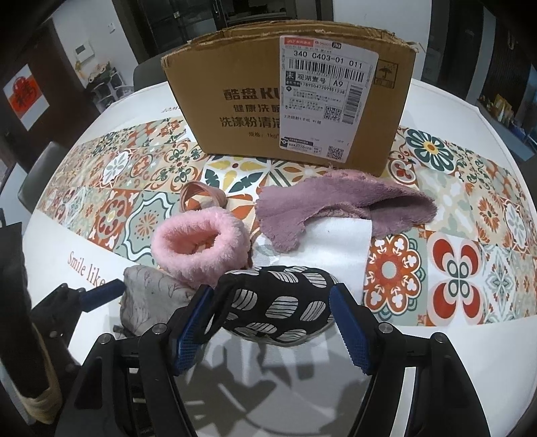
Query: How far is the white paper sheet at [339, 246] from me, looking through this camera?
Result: Looking through the camera, the white paper sheet at [339, 246] is about 17 centimeters away.
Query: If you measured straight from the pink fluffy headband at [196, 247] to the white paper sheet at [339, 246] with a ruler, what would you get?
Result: Measured point to point, the pink fluffy headband at [196, 247] and the white paper sheet at [339, 246] are 12 centimeters apart.
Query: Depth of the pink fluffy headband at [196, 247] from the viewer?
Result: The depth of the pink fluffy headband at [196, 247] is 17 centimeters.
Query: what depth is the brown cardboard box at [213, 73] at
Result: In this image, the depth of the brown cardboard box at [213, 73] is roughly 14 centimeters.
